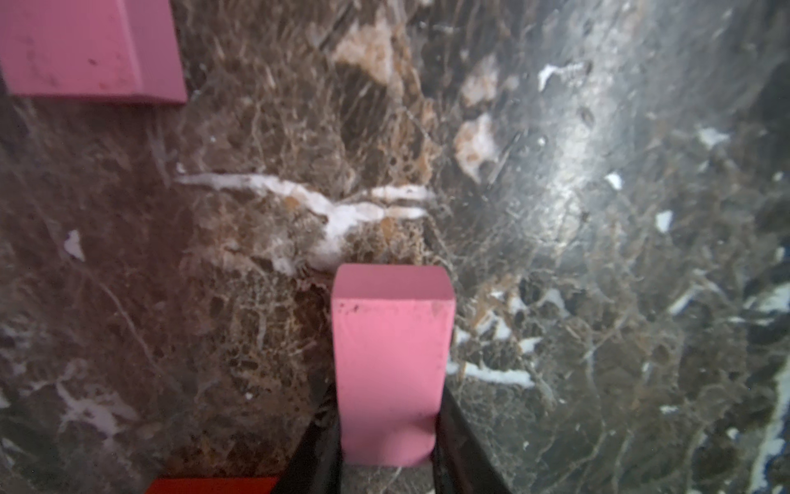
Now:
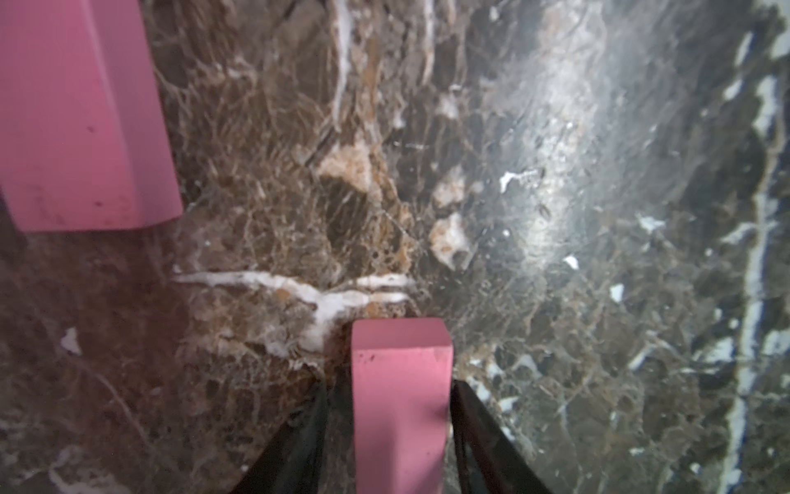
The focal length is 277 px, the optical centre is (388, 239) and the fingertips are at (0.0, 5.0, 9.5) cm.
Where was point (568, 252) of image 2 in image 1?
[611, 168]
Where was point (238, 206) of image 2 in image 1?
[246, 96]
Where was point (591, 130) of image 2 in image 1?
[651, 14]
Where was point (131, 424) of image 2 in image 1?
[135, 340]
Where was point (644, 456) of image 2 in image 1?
[676, 415]
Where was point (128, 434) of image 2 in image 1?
[133, 351]
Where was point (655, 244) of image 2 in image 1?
[715, 163]
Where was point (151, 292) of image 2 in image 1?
[154, 193]
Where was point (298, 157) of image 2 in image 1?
[312, 39]
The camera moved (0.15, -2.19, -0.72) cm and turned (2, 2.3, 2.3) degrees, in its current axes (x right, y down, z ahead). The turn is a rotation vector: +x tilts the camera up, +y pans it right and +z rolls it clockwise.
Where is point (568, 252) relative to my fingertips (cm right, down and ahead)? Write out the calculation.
Match in image 1: (611, 168)
Lens distortion: small
Without the rotation = (611, 168) rotated by (-2, -2.3, -2.3) degrees = (589, 172)
Disparity in y = 172 - 252 = -80 px
Pixels from centre = 172 - 239 = -67 px
Depth = (focal length · move down - pixels from centre · move ahead) / disparity = (277 · (-2.19) - (-67) · (-0.72)) / (-80) = (-606.63 - 48.24) / (-80) = -654.87 / (-80) = 8.2 cm
Right of the camera = (x - centre x) · depth / focal length = (568 - 388) · 8.2 / 277 = 5.3 cm
Down from the camera = (y - centre y) · depth / focal length = (252 - 239) · 8.2 / 277 = 0.4 cm
Offset = (right, down, depth) - fingertips = (5.3, 0.4, 8.2) - (0.0, 5.0, 9.5) = (5.3, -4.6, -1.3) cm
Is that point where the fingertips would close? no
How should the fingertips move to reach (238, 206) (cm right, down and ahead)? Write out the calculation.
Match in image 1: (246, 96)
Lens distortion: small
Without the rotation = (246, 96) rotated by (-2, -2.3, -2.3) degrees = (229, 111)
Disparity in y = 111 - 206 = -95 px
Pixels from centre = 111 - 239 = -128 px
Depth = (focal length · move down - pixels from centre · move ahead) / disparity = (277 · (-2.19) - (-128) · (-0.72)) / (-95) = (-606.63 - 92.16) / (-95) = -698.79 / (-95) = 7.4 cm
Right of the camera = (x - centre x) · depth / focal length = (238 - 388) · 7.4 / 277 = -4.0 cm
Down from the camera = (y - centre y) · depth / focal length = (206 - 239) · 7.4 / 277 = -0.9 cm
Offset = (right, down, depth) - fingertips = (-4.0, -0.9, 7.4) - (0.0, 5.0, 9.5) = (-4.0, -5.9, -2.1) cm
Is that point where the fingertips would close? no
